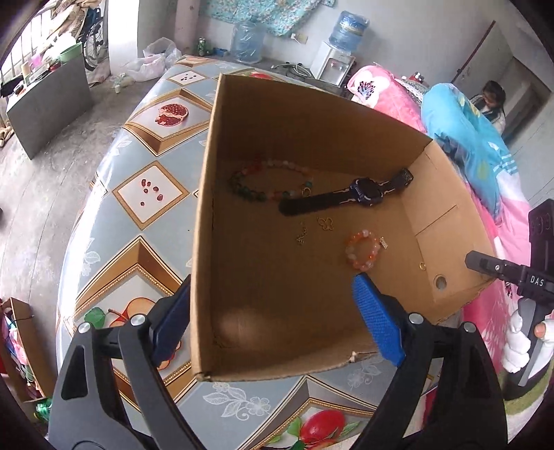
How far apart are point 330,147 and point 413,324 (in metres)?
0.231

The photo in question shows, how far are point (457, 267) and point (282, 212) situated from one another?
0.798ft

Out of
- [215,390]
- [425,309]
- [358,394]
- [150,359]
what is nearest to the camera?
[150,359]

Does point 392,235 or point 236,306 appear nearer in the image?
point 236,306

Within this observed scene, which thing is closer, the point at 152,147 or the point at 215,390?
the point at 215,390

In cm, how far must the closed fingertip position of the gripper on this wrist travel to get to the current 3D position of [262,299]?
6.9

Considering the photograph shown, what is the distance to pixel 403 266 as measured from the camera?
24.9cm

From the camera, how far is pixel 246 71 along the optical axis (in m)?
0.394

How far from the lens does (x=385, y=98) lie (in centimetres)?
56.3

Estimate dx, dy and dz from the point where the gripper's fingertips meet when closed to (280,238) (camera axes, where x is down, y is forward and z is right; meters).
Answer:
(-0.016, 0.089, 0.002)

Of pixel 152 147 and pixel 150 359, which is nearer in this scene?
pixel 150 359

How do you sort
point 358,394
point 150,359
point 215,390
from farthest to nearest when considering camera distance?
point 358,394, point 215,390, point 150,359

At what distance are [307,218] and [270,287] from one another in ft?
0.298

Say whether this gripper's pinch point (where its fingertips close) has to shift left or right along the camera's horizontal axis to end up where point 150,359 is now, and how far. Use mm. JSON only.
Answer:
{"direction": "left", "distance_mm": 42}

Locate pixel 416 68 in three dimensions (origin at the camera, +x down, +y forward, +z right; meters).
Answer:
(-1.557, 1.413, 1.413)

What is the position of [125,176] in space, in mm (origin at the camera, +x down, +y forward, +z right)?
(-51, 199, -180)

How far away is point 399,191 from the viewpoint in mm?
317

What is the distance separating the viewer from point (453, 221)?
8.42 inches

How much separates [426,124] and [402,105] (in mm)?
137

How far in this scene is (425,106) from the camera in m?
0.421

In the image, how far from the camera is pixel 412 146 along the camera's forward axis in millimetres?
253

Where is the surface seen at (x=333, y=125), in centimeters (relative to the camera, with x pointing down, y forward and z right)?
(-11.0, 22.3, 6.4)

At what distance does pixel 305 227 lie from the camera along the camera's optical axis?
235 mm

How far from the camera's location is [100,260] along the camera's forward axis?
151 mm

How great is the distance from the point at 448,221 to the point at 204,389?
34.4 cm

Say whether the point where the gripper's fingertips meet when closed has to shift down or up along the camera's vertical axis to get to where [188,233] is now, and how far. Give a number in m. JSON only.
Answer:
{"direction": "up", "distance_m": 0.021}

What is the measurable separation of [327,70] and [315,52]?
252 mm
